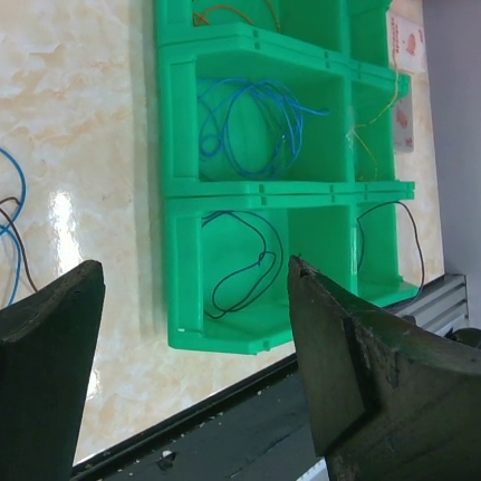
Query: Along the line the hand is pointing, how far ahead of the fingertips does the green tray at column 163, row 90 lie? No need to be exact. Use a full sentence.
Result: Ignoring sideways offset, the green tray at column 163, row 90 is ahead of the fingertips along the gripper's axis by 0.22m.
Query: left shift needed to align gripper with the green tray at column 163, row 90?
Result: Yes
